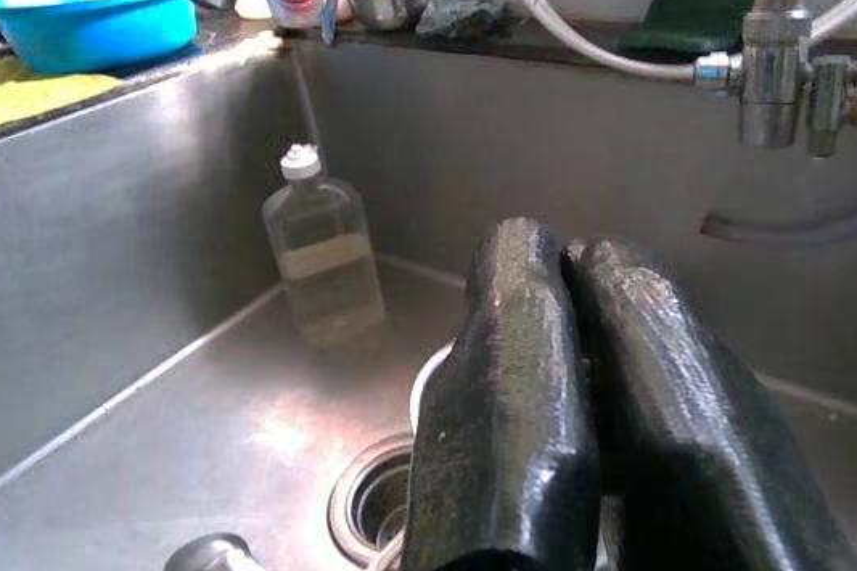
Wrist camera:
Quick check: width of the bottle at (315, 222)?
(A) 3.0 inches
(B) 0.4 inches
(C) 0.8 inches
(D) 1.5 inches
(A)
Give an estimate of the overall length of the bottle at (315, 222).
(A) 6.9 inches
(B) 3.0 inches
(C) 4.5 inches
(D) 2.0 inches
(A)
